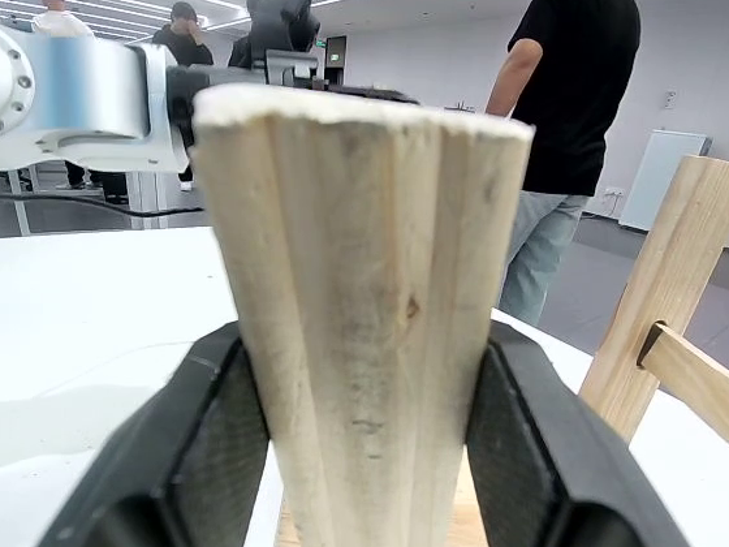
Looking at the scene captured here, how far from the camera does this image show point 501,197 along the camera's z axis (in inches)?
2.48

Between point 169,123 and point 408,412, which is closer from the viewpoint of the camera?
point 408,412

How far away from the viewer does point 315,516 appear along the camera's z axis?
0.090 metres

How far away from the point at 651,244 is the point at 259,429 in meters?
0.210

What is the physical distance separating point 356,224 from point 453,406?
4.2 cm

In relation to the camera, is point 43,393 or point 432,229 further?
point 43,393

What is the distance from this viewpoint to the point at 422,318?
6.8 cm

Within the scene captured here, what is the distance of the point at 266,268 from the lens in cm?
6.4

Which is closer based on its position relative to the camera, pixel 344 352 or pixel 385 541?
pixel 344 352

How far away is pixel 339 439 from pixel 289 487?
0.82 inches

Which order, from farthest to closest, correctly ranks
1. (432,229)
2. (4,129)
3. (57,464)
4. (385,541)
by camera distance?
(57,464), (4,129), (385,541), (432,229)

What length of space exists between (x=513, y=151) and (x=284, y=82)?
203 millimetres

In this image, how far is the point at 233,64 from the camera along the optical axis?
0.744 ft

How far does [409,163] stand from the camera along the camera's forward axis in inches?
2.30

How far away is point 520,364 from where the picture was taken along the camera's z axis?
67 millimetres

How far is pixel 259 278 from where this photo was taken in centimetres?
6.5

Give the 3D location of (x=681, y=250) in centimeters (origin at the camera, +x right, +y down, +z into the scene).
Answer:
(15.2, -1.1, 18.8)

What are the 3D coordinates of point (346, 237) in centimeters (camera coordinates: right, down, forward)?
(-0.3, -0.6, 6.2)

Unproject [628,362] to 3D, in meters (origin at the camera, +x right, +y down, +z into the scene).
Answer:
(0.140, 0.048, 0.206)

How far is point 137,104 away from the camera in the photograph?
202 mm

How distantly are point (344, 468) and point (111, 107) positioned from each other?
0.201 meters

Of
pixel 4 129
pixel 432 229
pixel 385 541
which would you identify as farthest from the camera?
pixel 4 129

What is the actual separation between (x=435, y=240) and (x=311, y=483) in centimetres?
6.1
